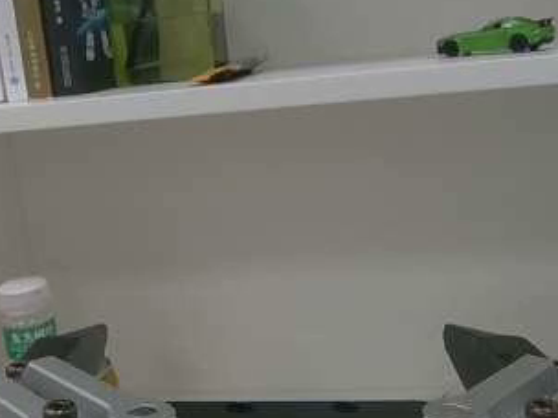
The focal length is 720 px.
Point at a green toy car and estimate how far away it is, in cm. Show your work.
Position in the image: (494, 35)
Endpoints: (437, 40), (554, 32)
Size in pixels = √((554 − 437)² + (40 − 32)²) = 117 px
True size ≈ 8.0 cm
Depth = focal length × true size / size in pixels = 720 × 8.0 / 117 = 49.2 cm
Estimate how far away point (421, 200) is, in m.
0.707
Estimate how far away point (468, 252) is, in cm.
71.0
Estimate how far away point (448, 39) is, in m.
0.528
